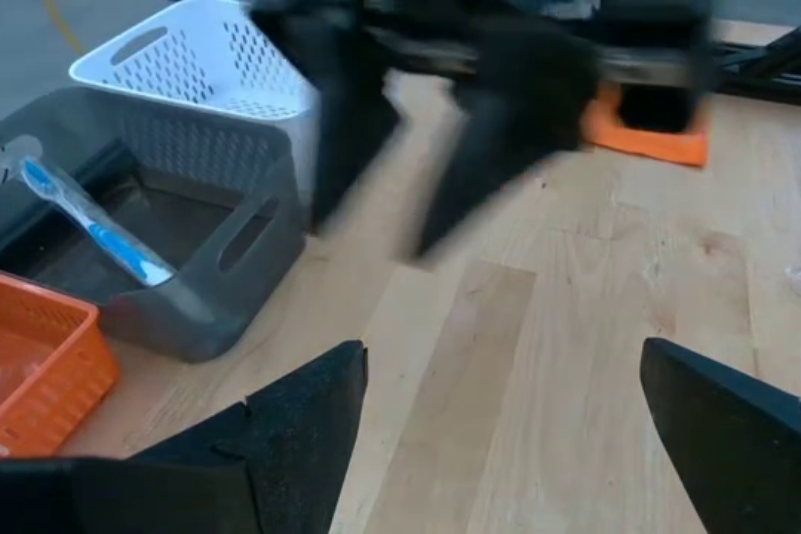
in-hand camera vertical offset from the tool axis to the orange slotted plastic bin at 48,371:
Down 6.7 centimetres
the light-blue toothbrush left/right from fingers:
Left 22.5 centimetres
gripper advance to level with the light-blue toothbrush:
19.4 centimetres
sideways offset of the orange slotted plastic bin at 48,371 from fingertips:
Left 20.6 centimetres
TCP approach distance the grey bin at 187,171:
27.8 centimetres
